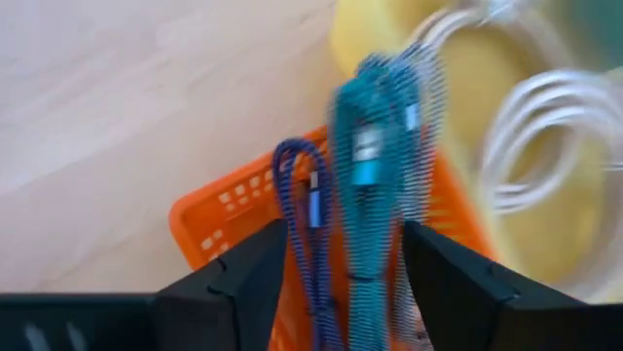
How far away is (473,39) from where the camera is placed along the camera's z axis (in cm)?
21.6

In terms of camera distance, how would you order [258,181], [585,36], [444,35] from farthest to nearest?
[585,36] → [444,35] → [258,181]

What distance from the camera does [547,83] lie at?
0.575 ft

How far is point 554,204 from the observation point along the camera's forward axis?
22.3 centimetres

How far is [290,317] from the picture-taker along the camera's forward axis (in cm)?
17.1

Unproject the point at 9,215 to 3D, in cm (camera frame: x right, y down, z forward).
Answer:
(-14.4, 1.7, 14.7)

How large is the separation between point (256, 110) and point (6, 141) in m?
0.120

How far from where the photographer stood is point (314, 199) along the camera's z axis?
0.120 meters

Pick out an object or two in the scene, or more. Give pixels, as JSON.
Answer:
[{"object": "bundled teal USB cable", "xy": [375, 185]}, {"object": "dark blue cable", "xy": [307, 210]}]

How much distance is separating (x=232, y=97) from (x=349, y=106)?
9.3 cm

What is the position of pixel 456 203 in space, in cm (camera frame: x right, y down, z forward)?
(6.4, 1.1, 14.1)

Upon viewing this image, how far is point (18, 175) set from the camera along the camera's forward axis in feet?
0.489

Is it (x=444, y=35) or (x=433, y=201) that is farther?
(x=444, y=35)

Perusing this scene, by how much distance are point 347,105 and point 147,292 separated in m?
0.141

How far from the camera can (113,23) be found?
6.46 inches

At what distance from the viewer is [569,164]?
20.0 cm

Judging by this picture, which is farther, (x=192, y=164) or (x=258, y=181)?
(x=192, y=164)

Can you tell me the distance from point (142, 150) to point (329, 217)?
0.350 ft
